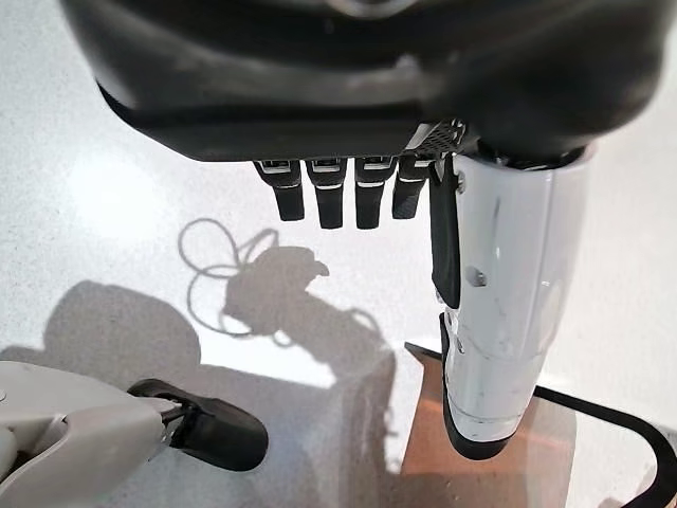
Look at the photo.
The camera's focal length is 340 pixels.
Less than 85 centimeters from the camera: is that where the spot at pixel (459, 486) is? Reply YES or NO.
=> YES.
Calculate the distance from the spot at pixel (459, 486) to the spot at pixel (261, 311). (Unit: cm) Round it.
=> Roughly 38 centimeters.
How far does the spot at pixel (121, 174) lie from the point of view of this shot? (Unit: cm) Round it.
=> Roughly 49 centimeters.
